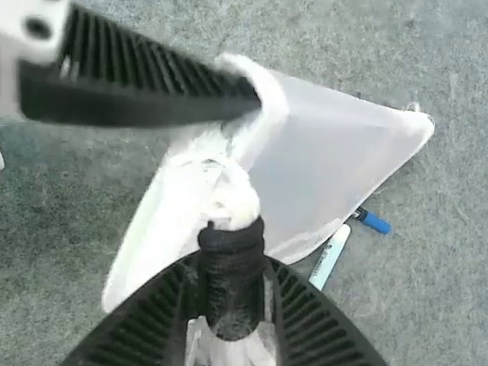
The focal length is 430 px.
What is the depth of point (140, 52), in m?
0.123
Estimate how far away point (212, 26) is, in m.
0.326
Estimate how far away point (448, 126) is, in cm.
38.4
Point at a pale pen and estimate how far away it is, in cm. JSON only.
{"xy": [330, 253], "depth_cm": 34.2}
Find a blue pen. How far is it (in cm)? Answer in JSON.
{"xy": [373, 224], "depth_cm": 35.5}
